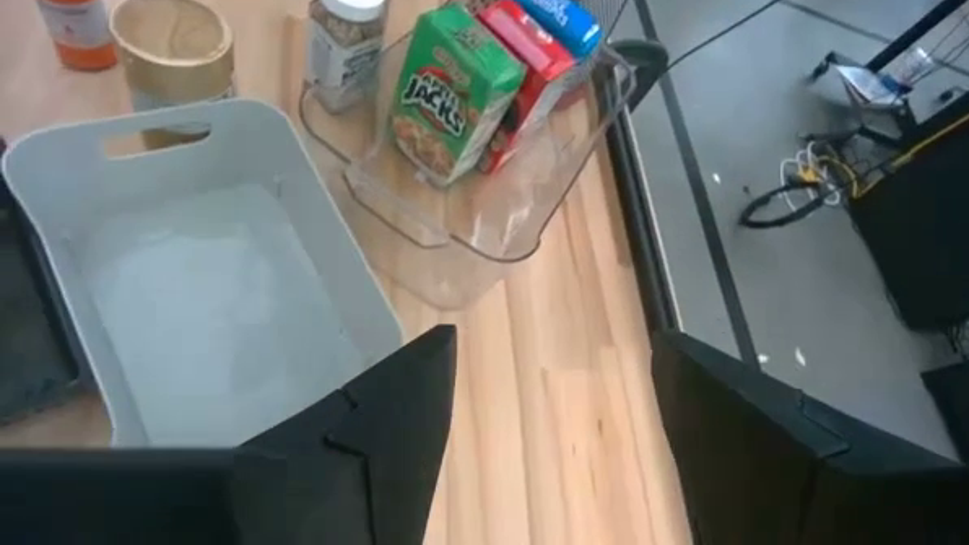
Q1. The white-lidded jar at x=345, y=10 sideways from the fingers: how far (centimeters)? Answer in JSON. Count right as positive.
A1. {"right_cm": -13.0}

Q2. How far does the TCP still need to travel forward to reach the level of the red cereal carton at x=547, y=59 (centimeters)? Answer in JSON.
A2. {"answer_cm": 30.7}

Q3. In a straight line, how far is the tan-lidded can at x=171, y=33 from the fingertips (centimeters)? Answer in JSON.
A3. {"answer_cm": 31.2}

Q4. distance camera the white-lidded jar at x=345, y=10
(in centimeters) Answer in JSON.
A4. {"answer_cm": 36.3}

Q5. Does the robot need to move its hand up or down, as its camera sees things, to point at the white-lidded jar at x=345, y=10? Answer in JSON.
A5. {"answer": "up"}

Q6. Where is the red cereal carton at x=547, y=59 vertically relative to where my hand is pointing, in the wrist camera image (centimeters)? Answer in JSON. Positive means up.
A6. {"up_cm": 5.5}

